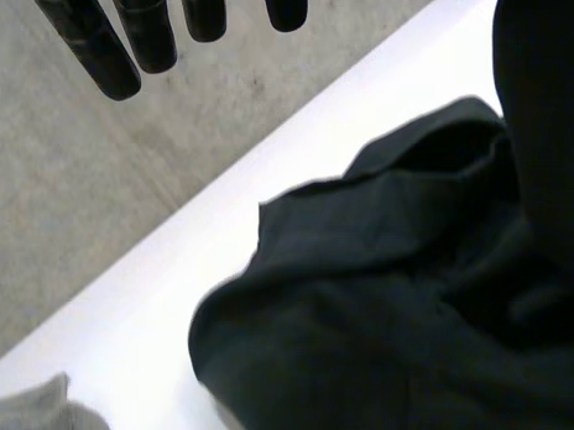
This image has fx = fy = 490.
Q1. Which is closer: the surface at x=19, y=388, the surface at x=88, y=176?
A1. surface at x=19, y=388

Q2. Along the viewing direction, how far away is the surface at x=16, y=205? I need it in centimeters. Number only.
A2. 59.0

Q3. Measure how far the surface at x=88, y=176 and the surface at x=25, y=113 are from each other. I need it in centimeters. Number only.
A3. 10.3

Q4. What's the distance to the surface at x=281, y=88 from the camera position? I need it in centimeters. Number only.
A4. 76.3

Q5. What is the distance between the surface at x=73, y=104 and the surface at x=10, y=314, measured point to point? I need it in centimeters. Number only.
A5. 27.1

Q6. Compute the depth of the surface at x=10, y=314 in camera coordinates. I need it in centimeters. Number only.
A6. 60.2

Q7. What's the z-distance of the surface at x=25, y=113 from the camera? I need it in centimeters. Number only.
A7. 58.2

